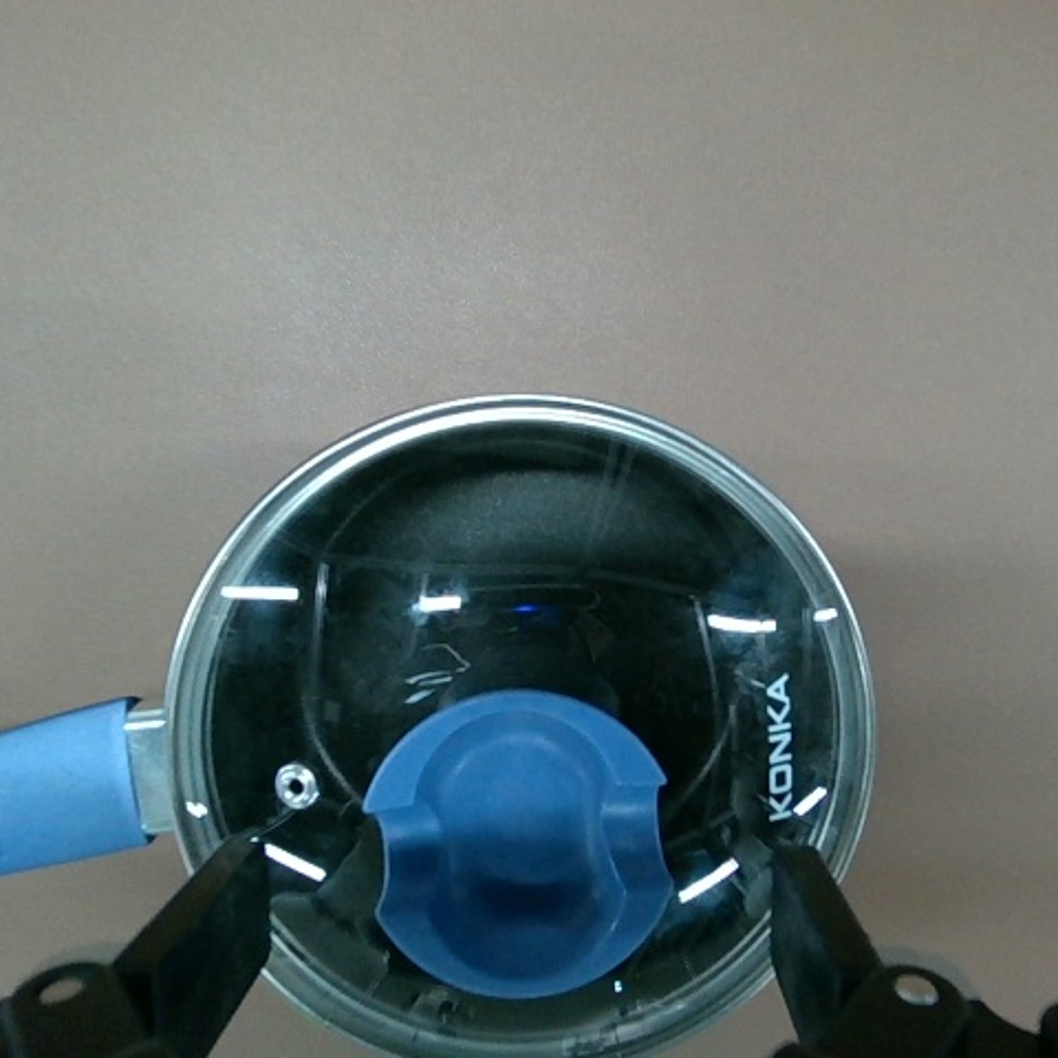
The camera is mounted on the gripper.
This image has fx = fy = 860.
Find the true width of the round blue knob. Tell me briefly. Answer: About 2.0 inches, judging by the image.
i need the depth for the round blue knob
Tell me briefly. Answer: It's about 6.5 inches away.
